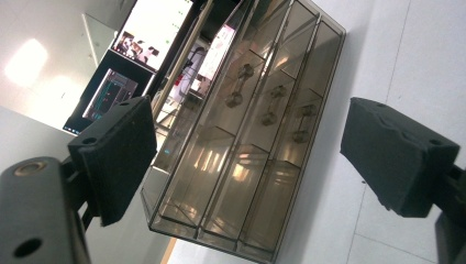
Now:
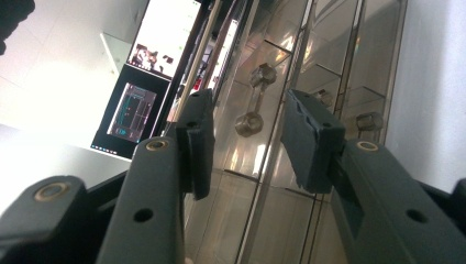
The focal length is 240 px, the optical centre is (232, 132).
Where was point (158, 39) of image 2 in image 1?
[146, 29]
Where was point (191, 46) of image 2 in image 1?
[179, 42]
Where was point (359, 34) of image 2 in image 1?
[310, 56]
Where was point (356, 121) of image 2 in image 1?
[301, 109]
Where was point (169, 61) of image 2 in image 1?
[155, 53]
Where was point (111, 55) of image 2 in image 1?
[90, 38]
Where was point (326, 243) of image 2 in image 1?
[274, 182]
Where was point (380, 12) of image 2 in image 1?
[326, 42]
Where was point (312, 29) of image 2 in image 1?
[280, 48]
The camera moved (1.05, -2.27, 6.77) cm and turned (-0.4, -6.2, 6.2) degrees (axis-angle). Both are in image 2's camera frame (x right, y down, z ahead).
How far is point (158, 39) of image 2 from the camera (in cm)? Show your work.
In image 1: (146, 29)
Lens distortion: small
With the camera's turn undone = (146, 29) rotated by (0.4, 6.2, -6.2) degrees = (164, 39)
Shift in x = 164 - 158 = 6 px, too small to triangulate
Estimated depth ≈ 140.8 cm
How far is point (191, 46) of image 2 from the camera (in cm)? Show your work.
In image 1: (179, 42)
Lens distortion: small
With the camera's turn undone = (179, 42) rotated by (0.4, 6.2, -6.2) degrees = (196, 47)
Shift in x = 196 - 191 = 5 px, too small to triangulate
Estimated depth ≈ 115.7 cm
